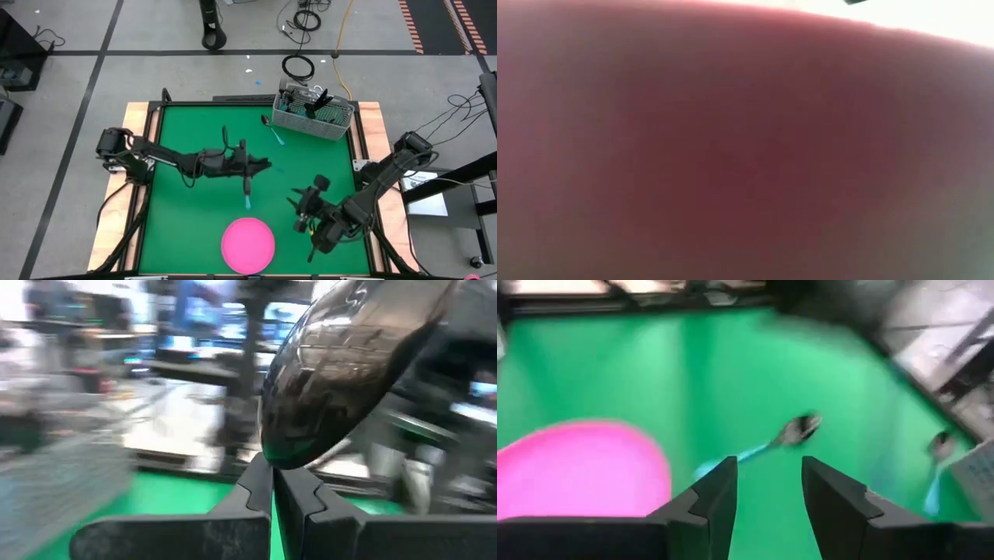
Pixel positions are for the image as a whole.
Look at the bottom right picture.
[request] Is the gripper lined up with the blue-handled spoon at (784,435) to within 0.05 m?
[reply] no
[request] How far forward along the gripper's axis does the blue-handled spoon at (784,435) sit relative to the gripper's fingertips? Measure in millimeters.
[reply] Something like 250 mm.
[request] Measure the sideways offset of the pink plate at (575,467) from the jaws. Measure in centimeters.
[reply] About 21.5 cm to the left, I think.
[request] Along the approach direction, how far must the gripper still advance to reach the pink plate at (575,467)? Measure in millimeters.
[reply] About 162 mm along the axis.
